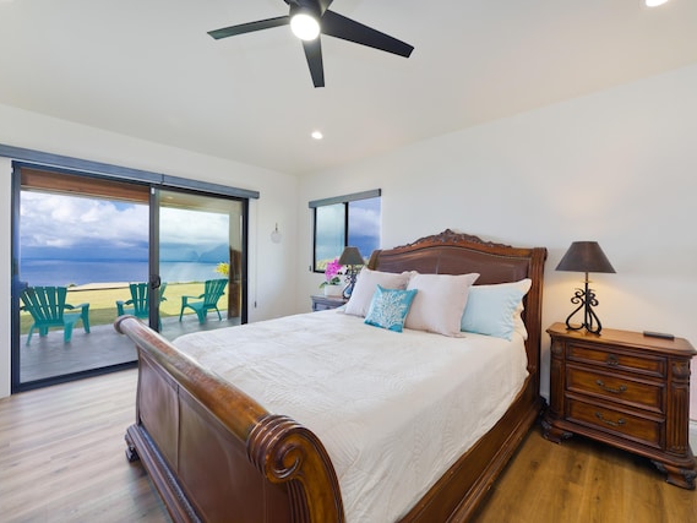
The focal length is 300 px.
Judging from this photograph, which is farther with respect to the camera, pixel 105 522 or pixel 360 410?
pixel 105 522

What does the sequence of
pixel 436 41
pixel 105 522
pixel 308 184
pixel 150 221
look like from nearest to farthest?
1. pixel 105 522
2. pixel 436 41
3. pixel 150 221
4. pixel 308 184

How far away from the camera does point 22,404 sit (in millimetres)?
2778

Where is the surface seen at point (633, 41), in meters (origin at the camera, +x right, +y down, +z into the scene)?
(1.75, -1.35, 1.77)

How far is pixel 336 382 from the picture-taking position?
1304 millimetres

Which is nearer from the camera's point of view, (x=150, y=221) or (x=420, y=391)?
(x=420, y=391)

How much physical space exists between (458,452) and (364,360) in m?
0.59

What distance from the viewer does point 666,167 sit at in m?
2.04

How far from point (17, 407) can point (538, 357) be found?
4421 millimetres

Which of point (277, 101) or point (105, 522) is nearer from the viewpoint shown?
point (105, 522)

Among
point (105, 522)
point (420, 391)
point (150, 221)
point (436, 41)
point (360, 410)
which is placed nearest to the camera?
point (360, 410)

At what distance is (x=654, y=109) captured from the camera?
6.84 feet

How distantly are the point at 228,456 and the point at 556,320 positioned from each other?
8.61ft

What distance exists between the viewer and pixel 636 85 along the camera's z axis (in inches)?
84.7

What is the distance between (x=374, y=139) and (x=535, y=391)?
2926 mm

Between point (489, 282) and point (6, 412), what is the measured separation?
4200 millimetres

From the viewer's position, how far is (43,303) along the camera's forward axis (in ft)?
10.8

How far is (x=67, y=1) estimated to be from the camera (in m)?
1.72

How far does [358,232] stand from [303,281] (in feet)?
4.60

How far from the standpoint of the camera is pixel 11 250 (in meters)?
2.99

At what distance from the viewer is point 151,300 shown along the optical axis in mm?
3826

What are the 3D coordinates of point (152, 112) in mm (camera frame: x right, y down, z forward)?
(-1826, -1400, 2939)

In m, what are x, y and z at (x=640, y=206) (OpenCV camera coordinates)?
(2.17, -0.41, 2.14)
